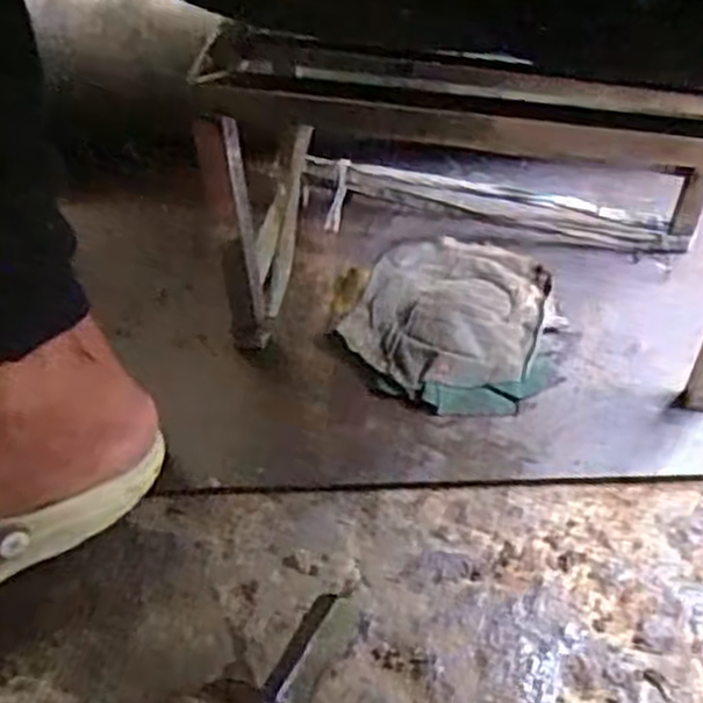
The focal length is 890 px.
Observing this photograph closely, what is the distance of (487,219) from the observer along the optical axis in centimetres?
76.0

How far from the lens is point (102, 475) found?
21.22 inches

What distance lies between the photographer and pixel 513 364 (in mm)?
646

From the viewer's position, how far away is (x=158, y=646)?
522mm

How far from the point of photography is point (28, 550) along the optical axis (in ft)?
1.716

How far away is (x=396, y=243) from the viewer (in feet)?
2.458

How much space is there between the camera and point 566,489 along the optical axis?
1.910 ft

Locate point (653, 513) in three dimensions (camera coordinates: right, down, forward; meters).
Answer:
(0.202, 0.108, 0.572)

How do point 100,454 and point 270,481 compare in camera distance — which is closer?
point 100,454

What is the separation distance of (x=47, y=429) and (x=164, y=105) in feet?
1.175

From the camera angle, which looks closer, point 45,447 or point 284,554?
point 45,447

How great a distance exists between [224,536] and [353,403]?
0.415 ft

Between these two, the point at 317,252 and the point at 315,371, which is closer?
the point at 315,371

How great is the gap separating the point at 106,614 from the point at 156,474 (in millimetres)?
90

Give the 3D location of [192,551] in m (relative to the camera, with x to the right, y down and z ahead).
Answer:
(-0.096, 0.124, 0.564)

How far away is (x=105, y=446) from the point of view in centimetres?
53.3

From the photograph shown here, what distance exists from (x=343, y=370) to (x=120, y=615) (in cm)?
22.1

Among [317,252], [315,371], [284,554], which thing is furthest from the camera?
[317,252]

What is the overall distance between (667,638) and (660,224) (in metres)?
0.384

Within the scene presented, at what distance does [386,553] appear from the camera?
562 mm

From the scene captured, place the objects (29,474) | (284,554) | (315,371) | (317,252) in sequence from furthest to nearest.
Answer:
1. (317,252)
2. (315,371)
3. (284,554)
4. (29,474)

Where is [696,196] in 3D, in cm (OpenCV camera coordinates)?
(28.2, -12.7, 70.1)

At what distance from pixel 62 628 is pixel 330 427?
203 millimetres
